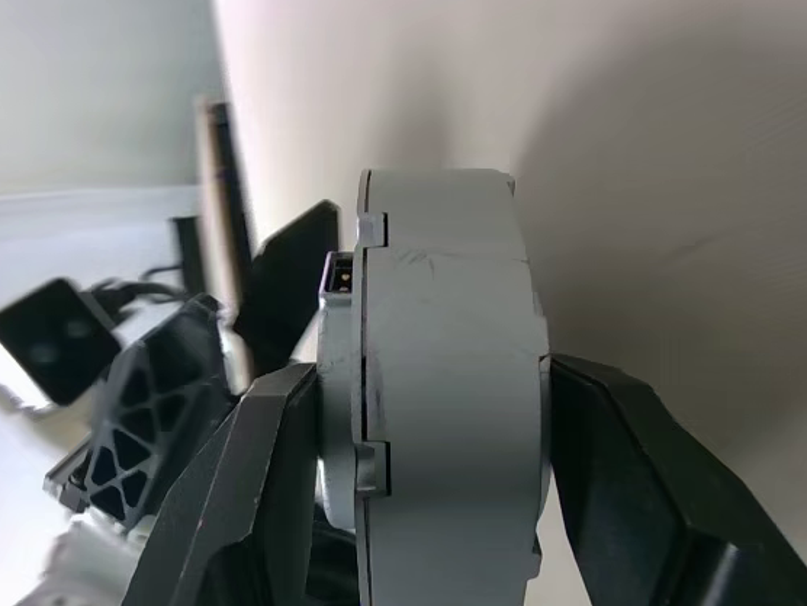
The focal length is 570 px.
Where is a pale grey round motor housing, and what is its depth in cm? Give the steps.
Position in the image: (433, 330)
Edges: (322, 402), (549, 402)
Size in pixels = 549 - 322 = 227 px
Physical size ~ 3.4 cm
Depth = focal length * physical size / size in pixels = 570 * 3.4 / 227 = 8.5 cm
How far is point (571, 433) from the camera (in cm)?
8.7
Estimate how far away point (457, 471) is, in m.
0.082
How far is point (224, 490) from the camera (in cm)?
6.6
